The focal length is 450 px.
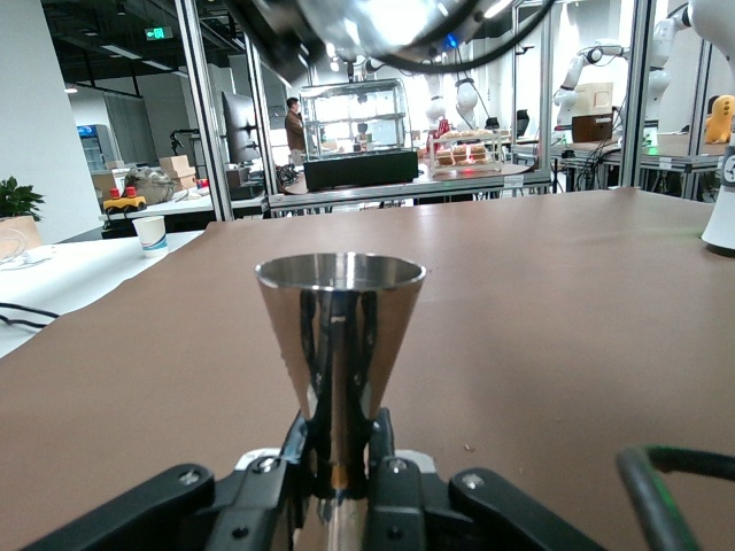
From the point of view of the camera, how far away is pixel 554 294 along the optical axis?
552 millimetres

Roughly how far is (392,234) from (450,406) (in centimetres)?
63.9

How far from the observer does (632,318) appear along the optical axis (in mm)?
468

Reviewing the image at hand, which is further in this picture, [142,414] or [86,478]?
[142,414]

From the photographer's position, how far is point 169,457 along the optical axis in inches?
12.64

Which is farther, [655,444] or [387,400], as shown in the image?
[387,400]

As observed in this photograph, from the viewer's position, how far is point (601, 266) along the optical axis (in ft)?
2.085

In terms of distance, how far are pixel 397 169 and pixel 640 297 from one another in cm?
151.1

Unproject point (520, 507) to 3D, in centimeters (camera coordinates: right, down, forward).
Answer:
(3.4, 5.2, 10.1)

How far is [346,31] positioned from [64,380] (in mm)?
430

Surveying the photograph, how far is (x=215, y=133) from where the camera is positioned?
119.0 cm

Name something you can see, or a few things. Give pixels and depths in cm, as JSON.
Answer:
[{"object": "jigger", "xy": [339, 346], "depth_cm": 10.7}]

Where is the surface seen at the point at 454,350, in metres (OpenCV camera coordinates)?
(0.082, 0.069, 0.437)

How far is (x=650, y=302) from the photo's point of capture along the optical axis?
1.648 ft

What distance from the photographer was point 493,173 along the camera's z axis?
1.942 metres

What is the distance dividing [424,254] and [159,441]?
1.768ft

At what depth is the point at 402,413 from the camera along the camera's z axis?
34.6 centimetres

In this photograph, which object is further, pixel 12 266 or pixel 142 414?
pixel 12 266
